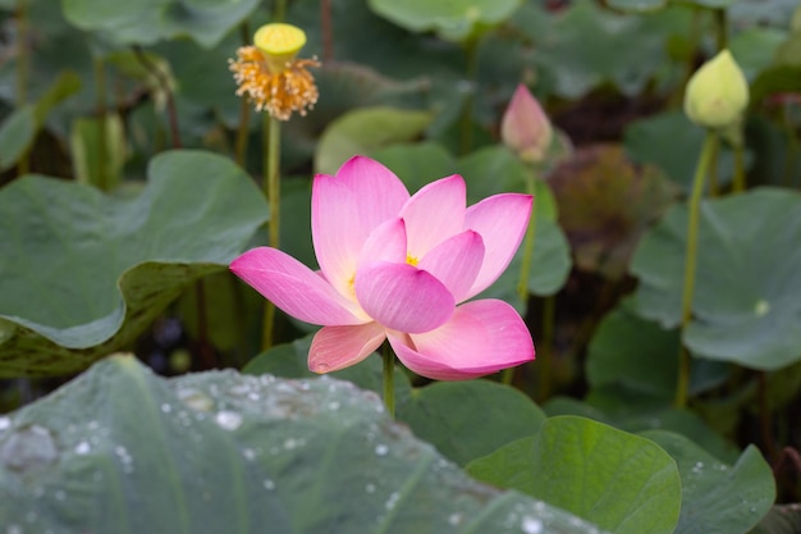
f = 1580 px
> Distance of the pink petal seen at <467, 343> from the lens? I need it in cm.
101.1 centimeters
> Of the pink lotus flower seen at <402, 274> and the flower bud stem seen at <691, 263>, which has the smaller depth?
the pink lotus flower
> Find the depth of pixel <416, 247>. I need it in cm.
106.0 centimeters
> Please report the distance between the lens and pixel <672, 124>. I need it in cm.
195.1 centimeters
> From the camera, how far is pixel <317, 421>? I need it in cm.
94.7 centimeters
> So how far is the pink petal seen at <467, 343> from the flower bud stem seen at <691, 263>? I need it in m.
0.581 meters
